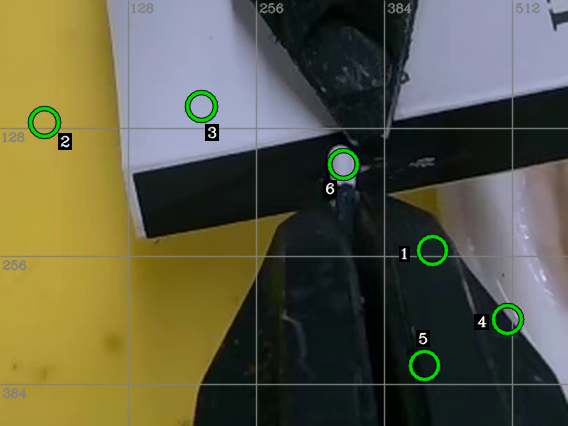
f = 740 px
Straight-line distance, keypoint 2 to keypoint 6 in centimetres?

8.3

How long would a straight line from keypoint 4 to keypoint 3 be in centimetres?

5.5

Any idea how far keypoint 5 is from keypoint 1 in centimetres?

1.9

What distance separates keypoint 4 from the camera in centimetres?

7.4

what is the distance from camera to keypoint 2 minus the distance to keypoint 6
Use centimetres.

5.6

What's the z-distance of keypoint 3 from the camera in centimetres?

10.8

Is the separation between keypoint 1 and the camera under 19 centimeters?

Yes

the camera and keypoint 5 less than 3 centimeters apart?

No

